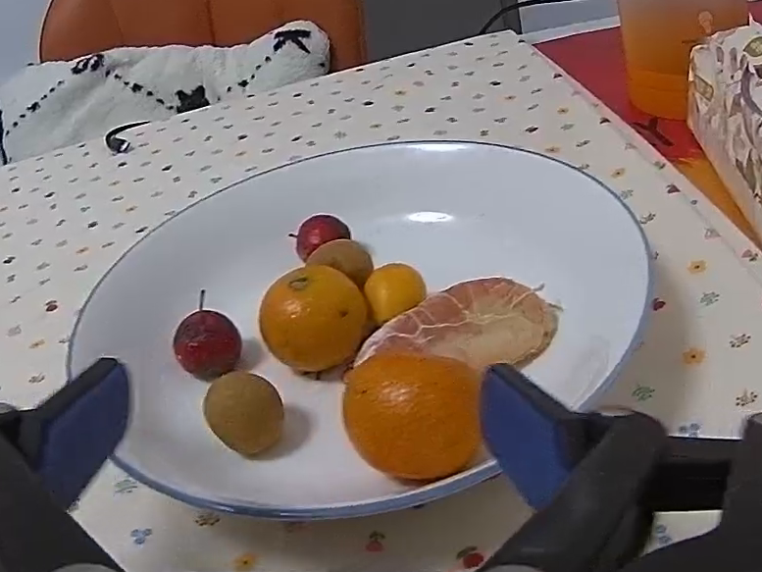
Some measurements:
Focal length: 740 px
the depth move for the large orange at pixel (x=414, y=415) to reach the white plate at pixel (x=478, y=192), relative to the camera, is farther
In this photo, the way the white plate at pixel (x=478, y=192) must go, left or right, to reach the brown fruit at pixel (x=244, y=413) is left.
Which way the peeled citrus moves to reach the stemmed red fruit at pixel (x=205, y=341), left or right in the image: left.
Sliding the brown fruit at pixel (x=244, y=413) over to the white plate at pixel (x=478, y=192) would move it in the image in this vertical direction: up.
